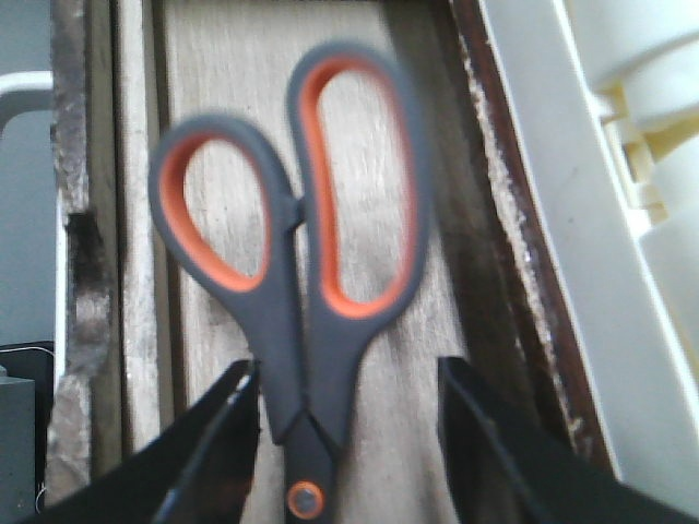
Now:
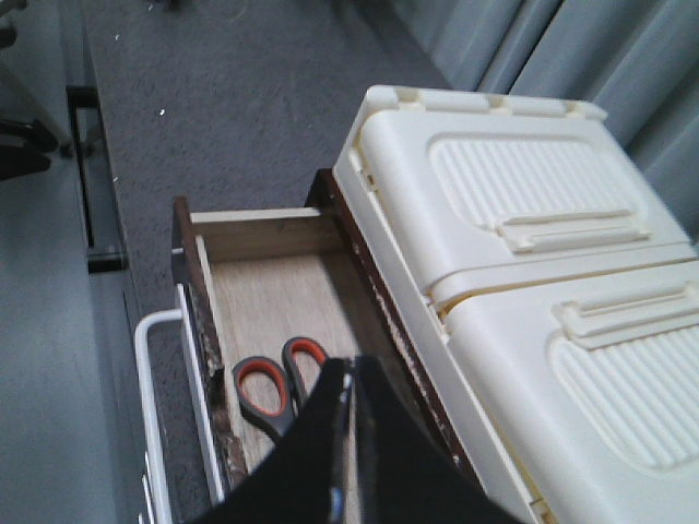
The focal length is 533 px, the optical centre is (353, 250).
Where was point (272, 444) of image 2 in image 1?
[240, 338]
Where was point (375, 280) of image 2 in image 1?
[472, 44]
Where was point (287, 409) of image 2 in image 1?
[273, 282]
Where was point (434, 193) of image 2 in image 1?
out of view
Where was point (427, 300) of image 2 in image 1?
[602, 105]
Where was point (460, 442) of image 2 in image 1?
[610, 459]
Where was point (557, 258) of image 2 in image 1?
out of view
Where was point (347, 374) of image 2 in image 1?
on the gripper
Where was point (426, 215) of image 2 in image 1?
out of view
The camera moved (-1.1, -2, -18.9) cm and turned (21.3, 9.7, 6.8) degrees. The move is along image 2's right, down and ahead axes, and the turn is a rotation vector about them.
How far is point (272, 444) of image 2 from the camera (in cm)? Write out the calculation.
Same point in image 1: (240, 338)
Lens distortion: small
Corrected for the turn = (240, 338) rotated by (-21.3, -9.7, -6.8) degrees = (141, 602)
Parallax in y = 602 - 444 = 158 px
Pixels from centre = 602 - 250 = 352 px
Depth = (focal length * move down - pixels from centre * move ahead) / parallax = (533 * (-2) - 352 * (-18.9)) / 158 = (-1066 - (-6652.8)) / 158 = 5586.8 / 158 = 35.4 cm
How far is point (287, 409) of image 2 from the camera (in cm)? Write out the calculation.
Same point in image 1: (273, 282)
Lens distortion: small
Corrected for the turn = (273, 282) rotated by (-21.3, -9.7, -6.8) degrees = (181, 519)
Parallax in y = 519 - 409 = 110 px
Pixels from centre = 519 - 250 = 269 px
Depth = (focal length * move down - pixels from centre * move ahead) / parallax = (533 * (-2) - 269 * (-18.9)) / 110 = (-1066 - (-5084.1)) / 110 = 4018.1 / 110 = 36.5 cm
